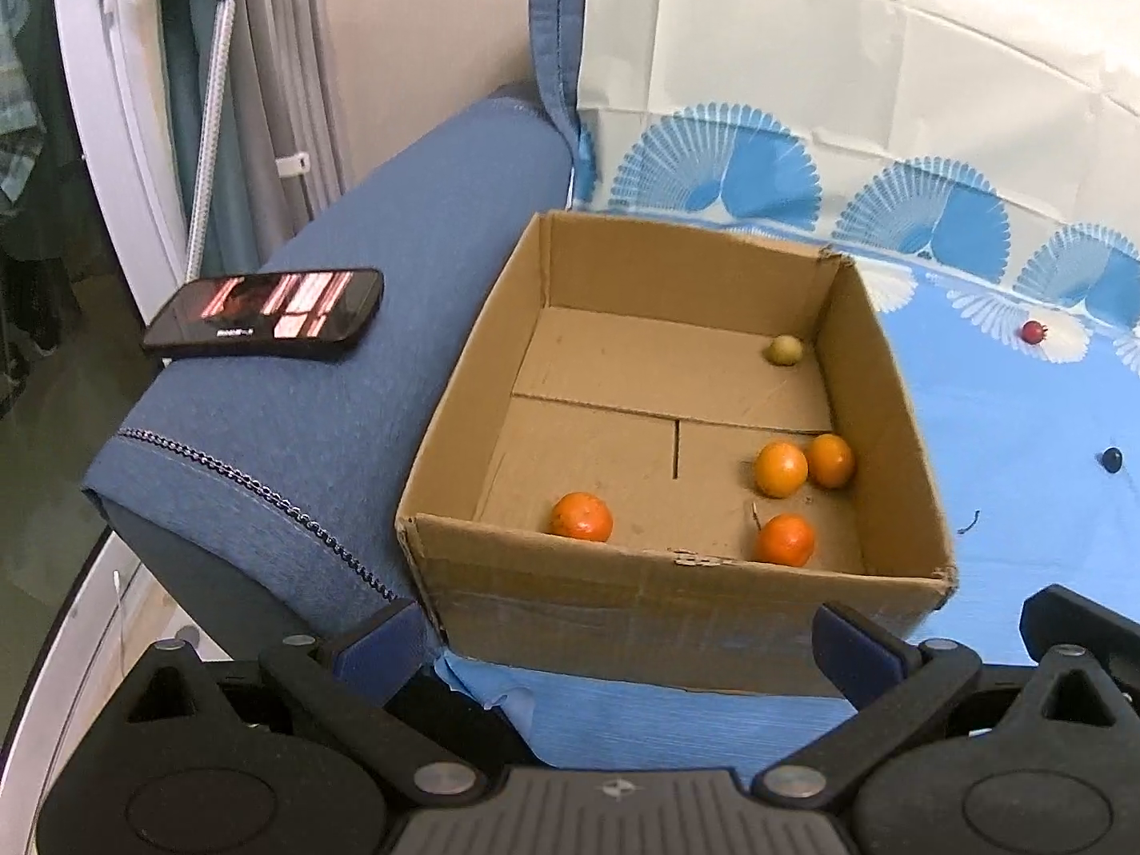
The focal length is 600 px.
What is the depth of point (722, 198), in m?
0.71
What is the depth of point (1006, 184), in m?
0.62
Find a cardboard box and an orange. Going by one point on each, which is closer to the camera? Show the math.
Cardboard box: at (615, 373), depth ≈ 50.3 cm
Orange: at (780, 466), depth ≈ 41.3 cm
Depths: 41.3 < 50.3
Closer to the camera: orange
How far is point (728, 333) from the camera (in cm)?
55.2
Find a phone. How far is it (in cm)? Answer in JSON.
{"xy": [318, 315], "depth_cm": 30.5}
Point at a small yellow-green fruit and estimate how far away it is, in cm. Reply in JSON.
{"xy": [784, 351], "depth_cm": 51.8}
